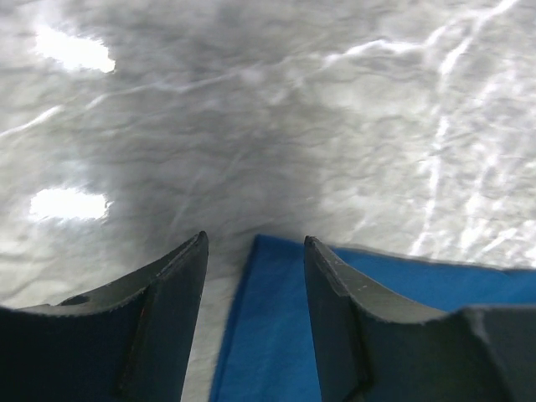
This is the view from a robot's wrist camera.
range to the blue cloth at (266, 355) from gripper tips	3.1 inches
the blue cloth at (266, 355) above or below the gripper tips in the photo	below
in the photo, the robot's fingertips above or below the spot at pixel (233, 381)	above
